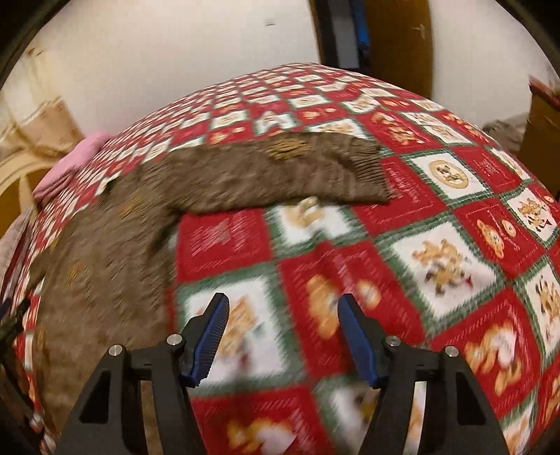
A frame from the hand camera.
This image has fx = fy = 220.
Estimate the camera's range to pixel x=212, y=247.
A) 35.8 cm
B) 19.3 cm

B

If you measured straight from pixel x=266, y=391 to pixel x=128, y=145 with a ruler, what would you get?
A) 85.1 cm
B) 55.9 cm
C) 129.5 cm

A

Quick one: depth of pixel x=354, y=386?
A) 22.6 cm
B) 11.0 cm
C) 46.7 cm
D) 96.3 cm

B

